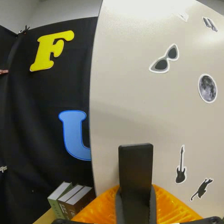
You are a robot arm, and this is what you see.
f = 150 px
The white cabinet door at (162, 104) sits sixteen centimetres from the camera.
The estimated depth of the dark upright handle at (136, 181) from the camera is twelve centimetres.
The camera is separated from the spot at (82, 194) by forty-three centimetres.
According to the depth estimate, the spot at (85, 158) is seventy centimetres from the camera.
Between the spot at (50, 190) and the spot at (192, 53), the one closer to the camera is the spot at (192, 53).
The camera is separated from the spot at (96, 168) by fourteen centimetres.
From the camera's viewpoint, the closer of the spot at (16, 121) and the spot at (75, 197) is the spot at (75, 197).
